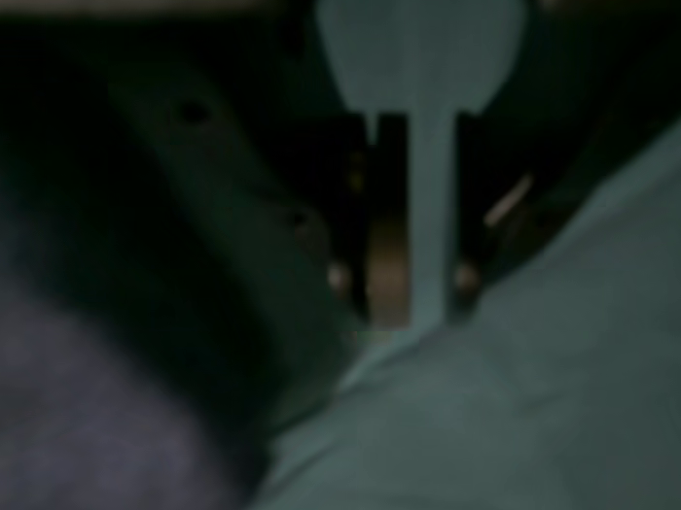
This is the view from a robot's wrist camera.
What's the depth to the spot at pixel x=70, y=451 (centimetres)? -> Approximately 16.1 cm
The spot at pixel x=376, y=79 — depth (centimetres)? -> Approximately 16.1 cm
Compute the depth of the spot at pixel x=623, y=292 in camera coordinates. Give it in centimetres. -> Approximately 15.5 cm
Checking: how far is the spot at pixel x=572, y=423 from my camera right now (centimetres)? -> Approximately 16.0 cm
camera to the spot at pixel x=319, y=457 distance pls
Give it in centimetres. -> Approximately 17.0 cm
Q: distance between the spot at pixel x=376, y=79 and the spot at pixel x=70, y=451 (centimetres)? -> Approximately 14.0 cm
